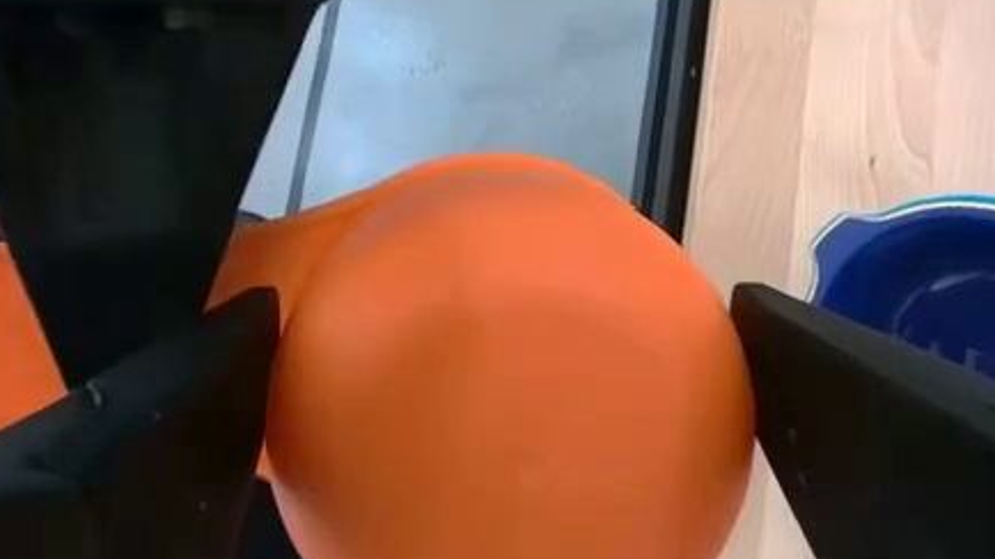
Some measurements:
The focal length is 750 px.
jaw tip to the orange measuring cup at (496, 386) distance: 0.022 metres.
